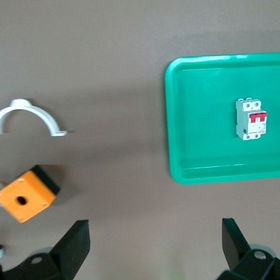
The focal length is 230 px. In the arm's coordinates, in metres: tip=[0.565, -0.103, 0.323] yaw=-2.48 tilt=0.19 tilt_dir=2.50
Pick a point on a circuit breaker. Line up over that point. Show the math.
Circuit breaker: pixel (251, 118)
Going straight down, the gripper lands at: (155, 124)
Gap right in the picture ≈ 0.176 m
Gap up in the picture ≈ 0.020 m
Picture right, in the arm's axes = (cos(yaw), sin(yaw)) = (cos(-2.48), sin(-2.48)) = (-0.789, -0.614)
Picture up, in the arm's axes = (-sin(yaw), cos(yaw)) = (0.614, -0.789)
Move = gap right × picture right + gap up × picture up = 0.176 × (-0.789, -0.614) + 0.020 × (0.614, -0.789) = (-0.127, -0.124) m
Target = tip + move = (0.565, -0.103) + (-0.127, -0.124) = (0.438, -0.227) m
Length of the move = √((-0.127)² + (-0.124)²) = 0.177 m
Lined up before moving (within 0.02 m)? 0.177 ≥ 0.02, so no
